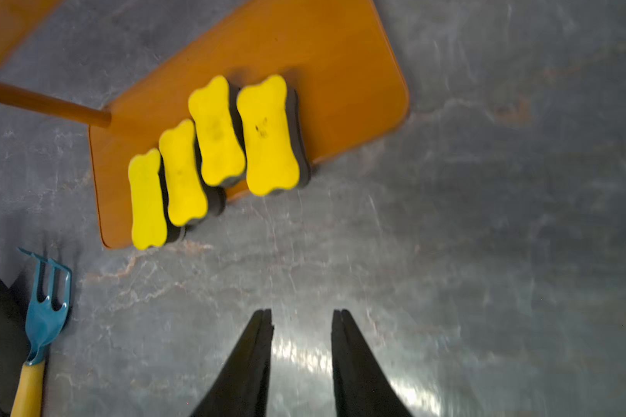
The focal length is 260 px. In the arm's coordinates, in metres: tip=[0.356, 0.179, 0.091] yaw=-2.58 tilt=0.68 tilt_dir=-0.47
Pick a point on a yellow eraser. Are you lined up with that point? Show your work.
Yellow eraser: at (218, 127)
Where the gripper would land, going straight down: (347, 277)
Offset right in the image ~ -0.083 m
Offset up in the image ~ 0.094 m
Image right, in the arm's axes = (cos(yaw), sin(yaw)) = (cos(-2.58), sin(-2.58)) = (-0.846, -0.533)
Image up, in the arm's axes = (-sin(yaw), cos(yaw)) = (0.533, -0.846)
Move = offset right * image right + offset up * image up = -0.083 * (-0.846, -0.533) + 0.094 * (0.533, -0.846) = (0.120, -0.035) m
Goal = tip + move = (0.356, 0.179) + (0.120, -0.035) = (0.476, 0.144) m
Length of the move = sqrt(0.120**2 + (-0.035)**2) = 0.125 m
Lined up (within 0.02 m)? 0.125 >= 0.02, so no
